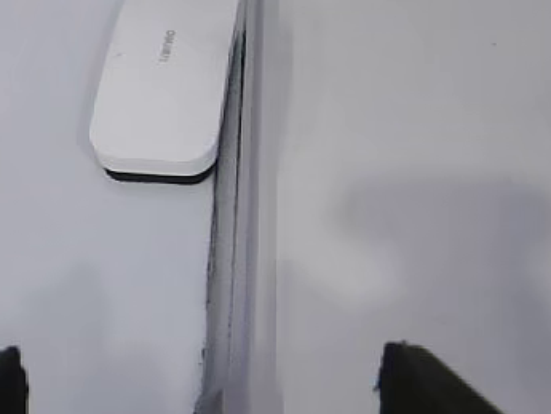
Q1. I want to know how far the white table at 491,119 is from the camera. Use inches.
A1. 16.8 inches

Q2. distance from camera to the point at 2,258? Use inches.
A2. 14.1 inches

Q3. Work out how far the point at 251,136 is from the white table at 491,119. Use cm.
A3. 12.6 centimetres

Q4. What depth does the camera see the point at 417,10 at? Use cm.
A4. 47.7 centimetres

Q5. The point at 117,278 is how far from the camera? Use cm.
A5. 35.1 centimetres

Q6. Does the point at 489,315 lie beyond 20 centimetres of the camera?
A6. Yes

